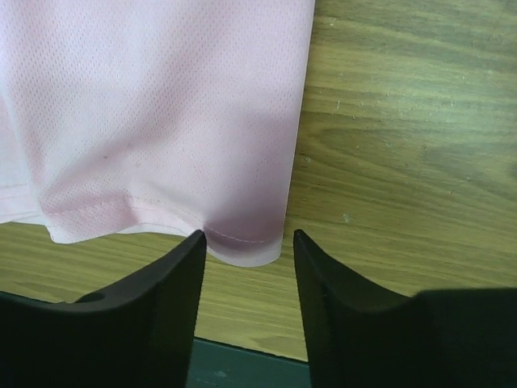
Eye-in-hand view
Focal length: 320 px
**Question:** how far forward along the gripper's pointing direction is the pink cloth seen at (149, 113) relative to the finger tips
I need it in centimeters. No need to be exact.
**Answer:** Around 2 cm.

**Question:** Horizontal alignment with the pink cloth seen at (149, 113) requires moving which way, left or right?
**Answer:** Left.

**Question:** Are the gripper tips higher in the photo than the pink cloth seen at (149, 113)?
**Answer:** No.

